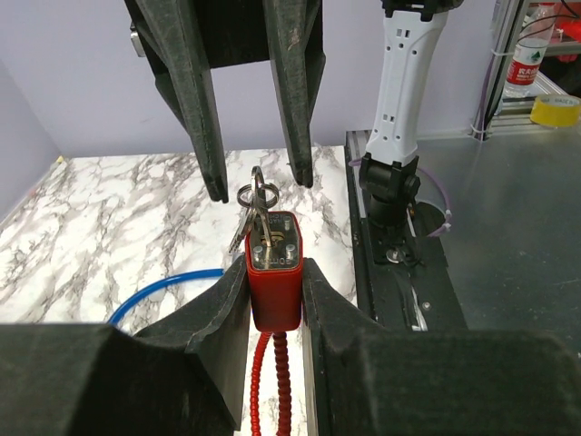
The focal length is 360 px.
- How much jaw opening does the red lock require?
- Roughly 17 millimetres.
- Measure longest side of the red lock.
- Roughly 43 millimetres.
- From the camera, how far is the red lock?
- Roughly 113 millimetres.
